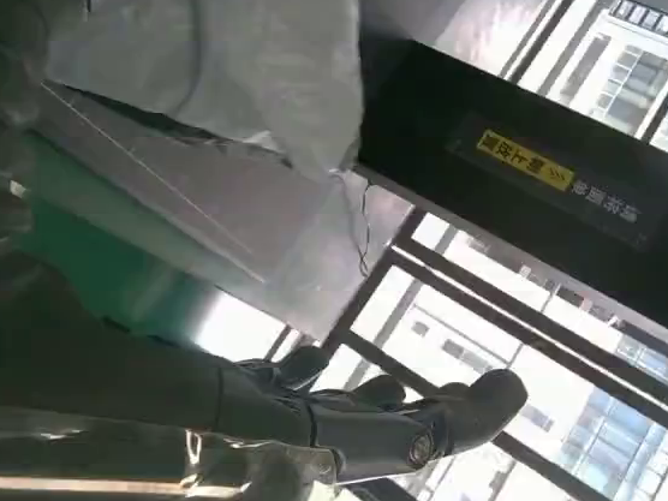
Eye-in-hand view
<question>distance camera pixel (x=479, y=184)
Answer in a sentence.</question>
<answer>I'd say 44.8 cm.</answer>
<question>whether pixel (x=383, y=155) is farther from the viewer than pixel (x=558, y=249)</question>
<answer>yes</answer>
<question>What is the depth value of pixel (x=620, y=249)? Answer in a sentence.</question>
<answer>I'd say 40.1 cm.</answer>
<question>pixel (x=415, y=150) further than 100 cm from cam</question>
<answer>no</answer>
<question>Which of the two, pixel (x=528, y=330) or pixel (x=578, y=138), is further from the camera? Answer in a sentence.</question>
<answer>Pixel (x=528, y=330) is more distant.</answer>
